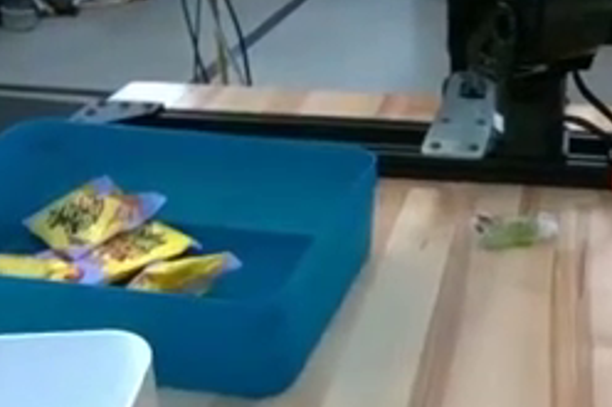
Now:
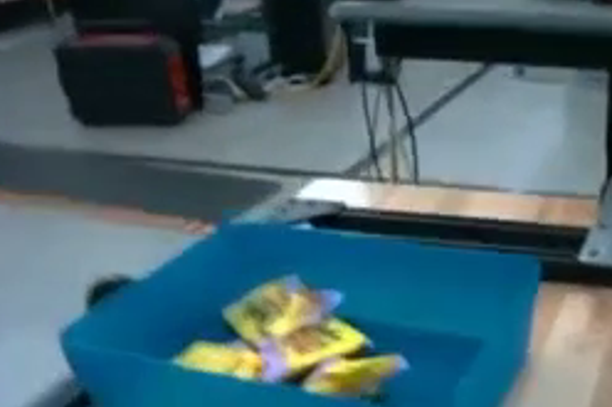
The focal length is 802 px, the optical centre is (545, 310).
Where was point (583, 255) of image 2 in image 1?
[425, 148]
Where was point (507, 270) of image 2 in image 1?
[341, 162]
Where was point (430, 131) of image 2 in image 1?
[265, 48]
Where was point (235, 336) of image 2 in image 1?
[42, 247]
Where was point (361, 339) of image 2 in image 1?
[186, 241]
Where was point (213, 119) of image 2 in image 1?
[13, 37]
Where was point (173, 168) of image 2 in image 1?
out of view
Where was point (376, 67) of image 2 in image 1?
out of view
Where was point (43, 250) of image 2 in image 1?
out of view
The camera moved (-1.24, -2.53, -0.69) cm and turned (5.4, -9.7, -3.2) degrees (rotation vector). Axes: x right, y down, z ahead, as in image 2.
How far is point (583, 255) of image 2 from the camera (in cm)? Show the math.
Same point in image 1: (425, 148)
Lens distortion: small
Corrected for the turn = (425, 148) rotated by (-5.4, 9.7, 3.2) degrees = (569, 224)
Parallax in y = 224 - 255 = -31 px
Pixels from centre = 224 - 310 = -86 px
Depth = (focal length × move down - pixels from centre × move ahead) / parallax = (802 × (-2.53) - (-86) × (-0.69)) / (-31) = (-2029.06 - 59.34) / (-31) = -2088.4 / (-31) = 67.4 cm
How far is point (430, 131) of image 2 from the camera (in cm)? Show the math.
Same point in image 1: (265, 48)
Lens distortion: small
Corrected for the turn = (265, 48) rotated by (-5.4, 9.7, 3.2) degrees = (427, 128)
Parallax in x = 427 - 430 = -3 px, too small to triangulate
Estimated depth ≈ 367.3 cm
